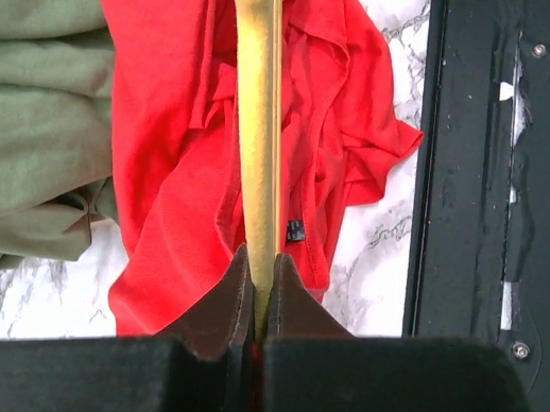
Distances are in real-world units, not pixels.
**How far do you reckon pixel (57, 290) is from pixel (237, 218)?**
Roughly 205 mm.

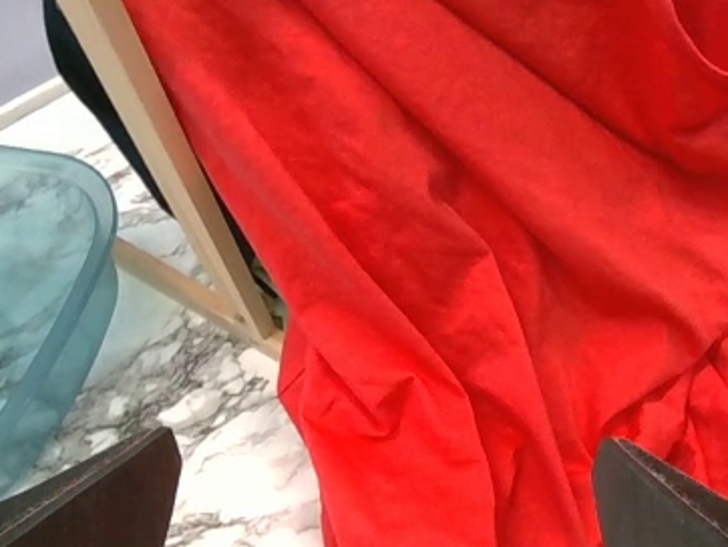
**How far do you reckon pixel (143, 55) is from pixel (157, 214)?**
Roughly 277 mm.

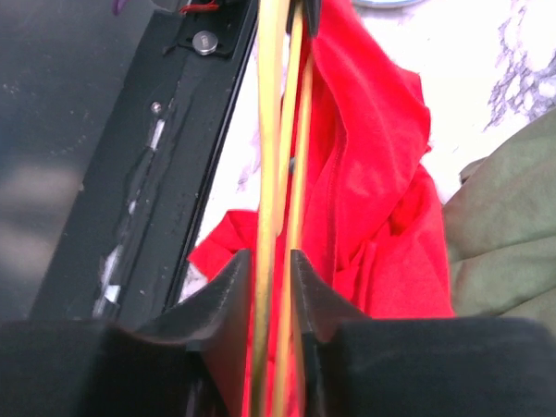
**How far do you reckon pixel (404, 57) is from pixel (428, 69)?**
Roughly 32 mm.

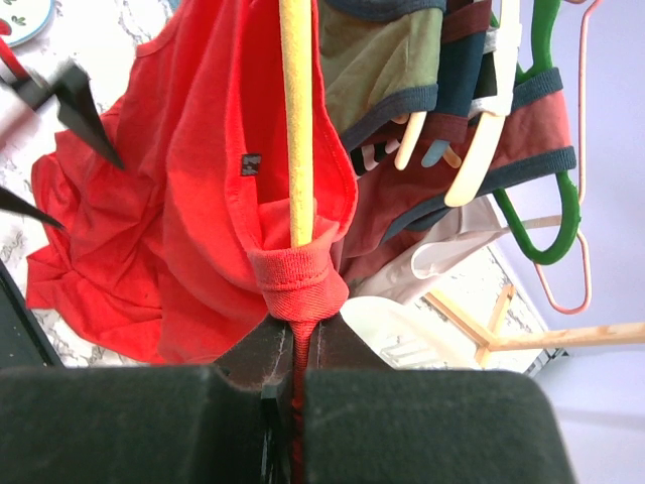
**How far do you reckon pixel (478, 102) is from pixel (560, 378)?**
Roughly 693 mm.

